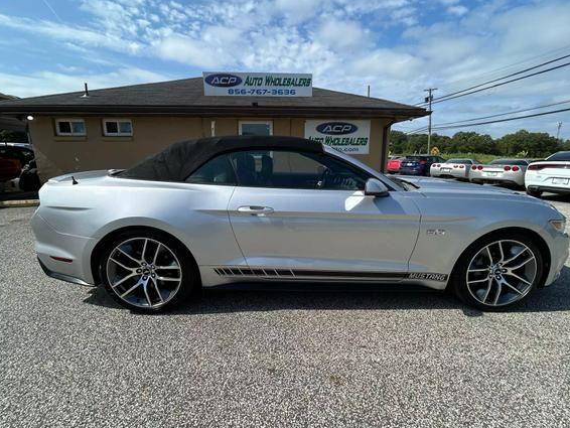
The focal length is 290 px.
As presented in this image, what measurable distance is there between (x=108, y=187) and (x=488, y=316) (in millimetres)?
3497

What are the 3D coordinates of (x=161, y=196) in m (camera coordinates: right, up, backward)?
(-1.04, 0.15, -2.47)

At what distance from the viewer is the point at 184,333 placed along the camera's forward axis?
234cm

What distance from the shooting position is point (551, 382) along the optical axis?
1.91 metres

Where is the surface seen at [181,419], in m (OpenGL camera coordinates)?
(-0.56, -1.11, -1.61)

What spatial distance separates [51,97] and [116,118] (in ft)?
7.78

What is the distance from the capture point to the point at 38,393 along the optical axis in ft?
5.81

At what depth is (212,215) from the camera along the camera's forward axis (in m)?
2.46

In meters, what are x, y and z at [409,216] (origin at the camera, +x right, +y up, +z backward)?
(1.05, -0.01, -2.49)

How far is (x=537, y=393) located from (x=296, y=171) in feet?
7.26

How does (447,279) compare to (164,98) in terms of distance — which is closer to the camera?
(447,279)

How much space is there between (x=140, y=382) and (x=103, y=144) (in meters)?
8.80

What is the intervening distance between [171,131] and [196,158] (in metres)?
6.97

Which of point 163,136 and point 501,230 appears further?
point 163,136

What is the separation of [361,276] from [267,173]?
122 cm

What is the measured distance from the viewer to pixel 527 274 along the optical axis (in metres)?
2.70

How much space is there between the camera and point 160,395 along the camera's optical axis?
1.78m

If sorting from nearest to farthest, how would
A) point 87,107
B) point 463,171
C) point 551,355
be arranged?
point 551,355 → point 87,107 → point 463,171

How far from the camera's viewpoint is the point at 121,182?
2570 millimetres

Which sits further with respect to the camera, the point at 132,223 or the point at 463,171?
the point at 463,171

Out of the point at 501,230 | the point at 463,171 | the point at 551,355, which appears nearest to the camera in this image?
the point at 551,355

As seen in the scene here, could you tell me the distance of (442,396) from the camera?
1798mm

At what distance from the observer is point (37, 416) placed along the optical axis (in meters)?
1.62
